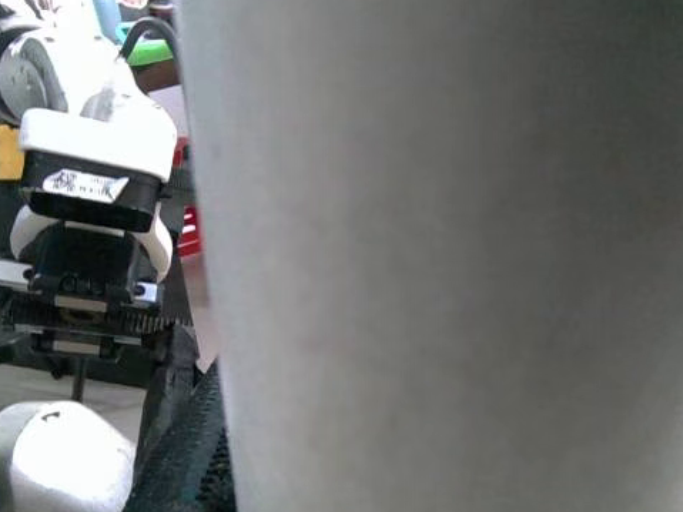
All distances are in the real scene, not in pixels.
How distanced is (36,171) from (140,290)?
0.054 metres

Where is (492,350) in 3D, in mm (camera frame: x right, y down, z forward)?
(12, 8, 47)

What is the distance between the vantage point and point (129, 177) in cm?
18.7

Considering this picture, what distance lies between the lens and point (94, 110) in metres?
0.235

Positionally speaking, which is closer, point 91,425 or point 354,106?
point 354,106

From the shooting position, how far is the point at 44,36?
27.8 centimetres

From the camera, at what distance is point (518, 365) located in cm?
4.7

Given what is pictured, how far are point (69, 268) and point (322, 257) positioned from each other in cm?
18.7

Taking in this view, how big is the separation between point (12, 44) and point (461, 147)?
0.318m

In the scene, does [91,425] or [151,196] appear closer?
[151,196]

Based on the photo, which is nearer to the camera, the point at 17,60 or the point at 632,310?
the point at 632,310

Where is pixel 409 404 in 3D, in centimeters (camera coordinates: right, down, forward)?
(0.6, 1.3, 5.0)

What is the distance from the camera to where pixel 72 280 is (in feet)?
0.668

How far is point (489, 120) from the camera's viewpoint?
4.0 cm

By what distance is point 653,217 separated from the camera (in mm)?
42

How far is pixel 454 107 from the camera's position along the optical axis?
41mm
